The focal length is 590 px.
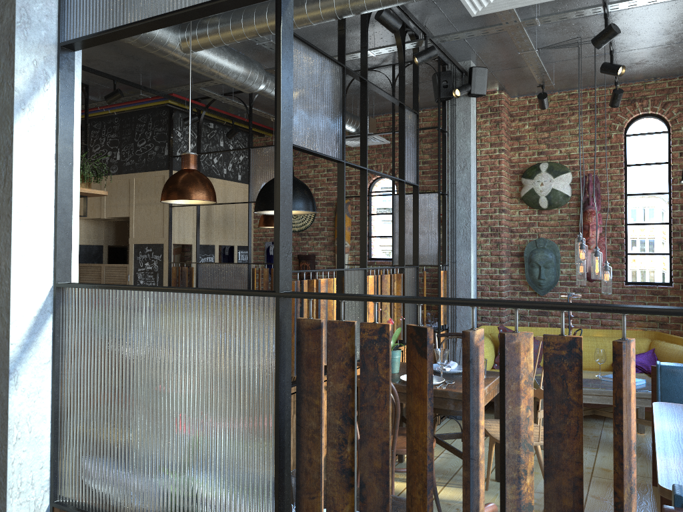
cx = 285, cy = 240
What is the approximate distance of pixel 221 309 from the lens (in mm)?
1331

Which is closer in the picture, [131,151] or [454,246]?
[454,246]

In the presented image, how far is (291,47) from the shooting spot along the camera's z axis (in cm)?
129

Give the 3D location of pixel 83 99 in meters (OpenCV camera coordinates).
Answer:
(-2.36, -1.65, 6.86)

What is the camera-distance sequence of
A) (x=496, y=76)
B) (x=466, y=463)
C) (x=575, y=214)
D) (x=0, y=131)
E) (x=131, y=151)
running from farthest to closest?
(x=131, y=151)
(x=575, y=214)
(x=496, y=76)
(x=0, y=131)
(x=466, y=463)

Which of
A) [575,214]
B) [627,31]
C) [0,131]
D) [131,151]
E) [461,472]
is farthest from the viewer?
[131,151]

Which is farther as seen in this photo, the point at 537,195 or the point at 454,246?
the point at 537,195

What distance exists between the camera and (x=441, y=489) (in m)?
3.79

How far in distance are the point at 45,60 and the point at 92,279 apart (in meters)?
6.40

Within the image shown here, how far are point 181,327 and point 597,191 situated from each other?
235 inches

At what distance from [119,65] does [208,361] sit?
16.1 ft

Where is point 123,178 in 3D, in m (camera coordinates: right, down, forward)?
(-2.03, -0.78, 7.38)

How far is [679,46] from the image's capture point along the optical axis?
16.6 ft

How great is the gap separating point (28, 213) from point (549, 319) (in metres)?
6.11

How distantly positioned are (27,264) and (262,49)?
406cm

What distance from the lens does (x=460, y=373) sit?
3.93 meters

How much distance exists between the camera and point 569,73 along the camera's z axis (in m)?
5.80

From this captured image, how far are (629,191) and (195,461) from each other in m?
6.23

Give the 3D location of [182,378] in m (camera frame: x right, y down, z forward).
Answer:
(-0.24, 0.32, 1.38)

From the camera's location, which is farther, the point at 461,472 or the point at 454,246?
the point at 454,246

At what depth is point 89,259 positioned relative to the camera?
26.1 ft

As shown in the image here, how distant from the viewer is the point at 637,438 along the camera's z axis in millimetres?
4885

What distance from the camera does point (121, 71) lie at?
581 cm
